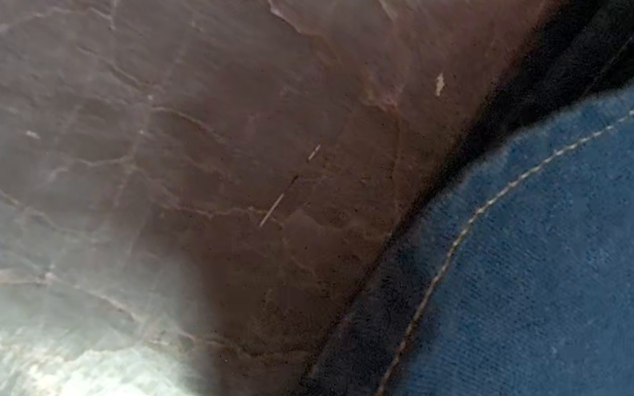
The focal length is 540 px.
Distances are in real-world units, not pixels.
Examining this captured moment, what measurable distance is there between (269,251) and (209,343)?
0.027 metres

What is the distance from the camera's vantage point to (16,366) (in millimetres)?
131

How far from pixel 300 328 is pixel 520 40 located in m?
0.102

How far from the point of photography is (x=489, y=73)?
0.154 m

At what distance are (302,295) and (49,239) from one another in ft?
0.209

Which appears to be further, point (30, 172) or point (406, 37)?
point (406, 37)

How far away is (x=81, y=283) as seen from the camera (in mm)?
132

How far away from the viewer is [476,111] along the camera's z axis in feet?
0.511

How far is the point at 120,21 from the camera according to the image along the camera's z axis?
122 mm

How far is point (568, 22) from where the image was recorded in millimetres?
155

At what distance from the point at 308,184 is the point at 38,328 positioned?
0.234ft

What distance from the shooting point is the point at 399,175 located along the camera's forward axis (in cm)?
15.2

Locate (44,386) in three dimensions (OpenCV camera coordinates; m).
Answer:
(-0.064, 0.042, 0.134)

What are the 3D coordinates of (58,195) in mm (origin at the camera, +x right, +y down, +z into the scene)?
(-58, -1, 126)

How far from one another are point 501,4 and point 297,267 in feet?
0.300

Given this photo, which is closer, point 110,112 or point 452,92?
point 110,112

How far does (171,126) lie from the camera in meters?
0.130

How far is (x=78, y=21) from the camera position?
120 mm

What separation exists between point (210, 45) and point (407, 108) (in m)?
0.055

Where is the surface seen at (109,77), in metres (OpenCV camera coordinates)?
(-0.046, -0.026, 0.124)
